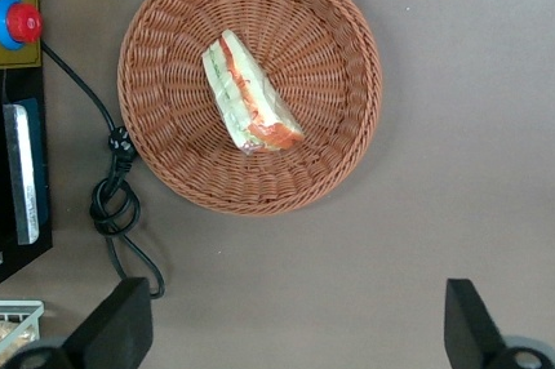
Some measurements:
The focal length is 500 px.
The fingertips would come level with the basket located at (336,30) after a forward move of 42.9 centimeters.
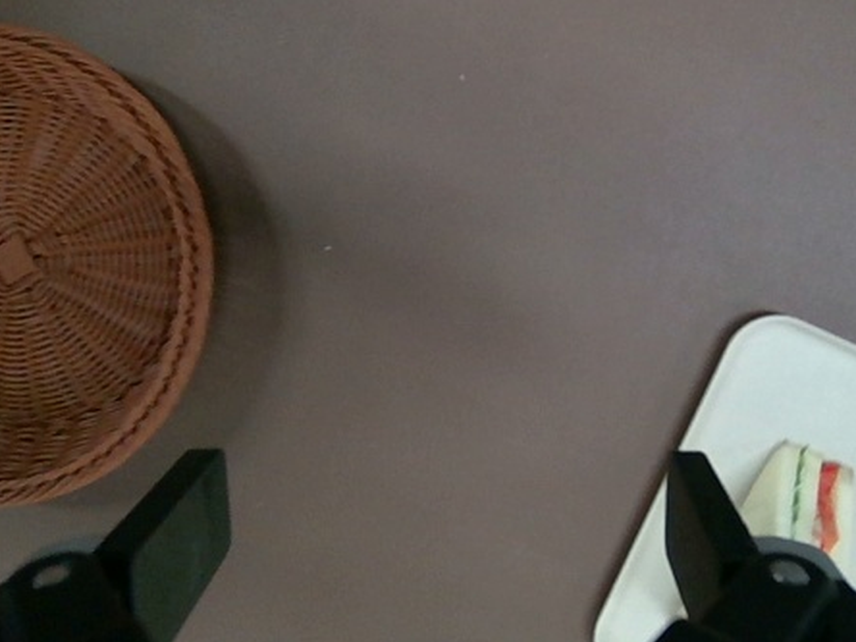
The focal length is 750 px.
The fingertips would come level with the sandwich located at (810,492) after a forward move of 28.4 centimeters.
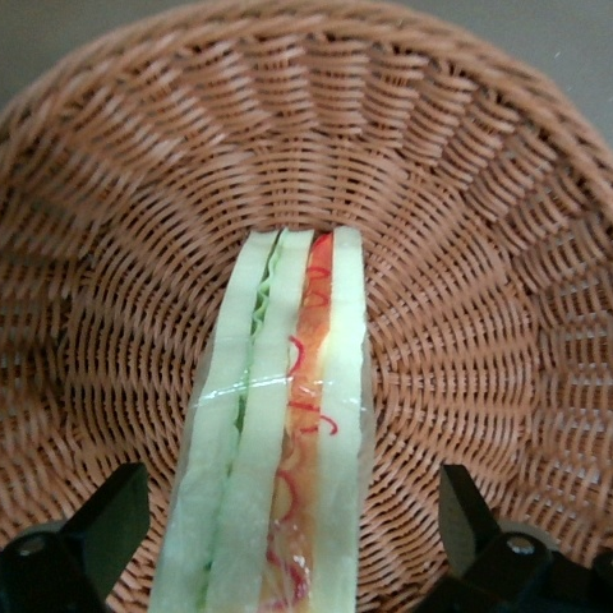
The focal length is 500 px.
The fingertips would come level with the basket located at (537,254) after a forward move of 6.0 centimeters.
